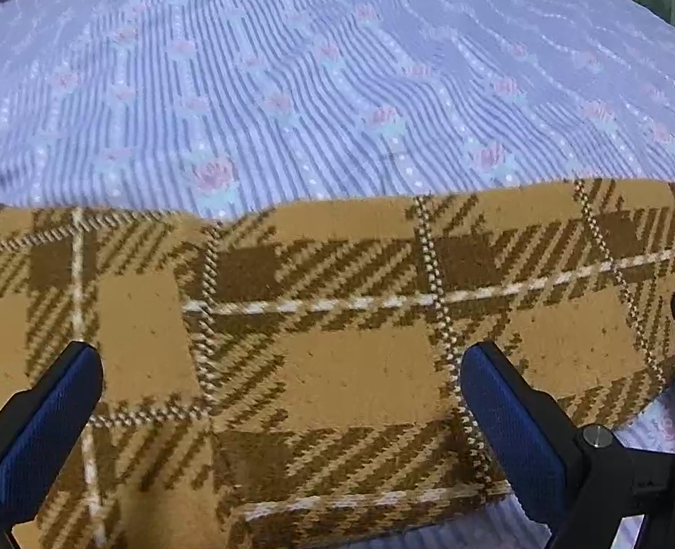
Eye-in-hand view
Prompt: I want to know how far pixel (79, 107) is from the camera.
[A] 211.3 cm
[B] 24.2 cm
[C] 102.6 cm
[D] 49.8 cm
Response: [B]

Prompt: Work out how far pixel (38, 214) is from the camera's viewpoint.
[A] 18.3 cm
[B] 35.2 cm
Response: [A]

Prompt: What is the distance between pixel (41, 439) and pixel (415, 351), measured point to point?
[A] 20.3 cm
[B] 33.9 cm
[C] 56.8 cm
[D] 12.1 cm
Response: [D]

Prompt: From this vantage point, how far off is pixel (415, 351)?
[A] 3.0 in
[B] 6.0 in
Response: [B]

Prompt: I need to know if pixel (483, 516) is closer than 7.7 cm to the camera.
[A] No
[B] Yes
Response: [A]

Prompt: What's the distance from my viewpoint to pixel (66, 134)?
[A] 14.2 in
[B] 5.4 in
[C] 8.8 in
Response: [C]

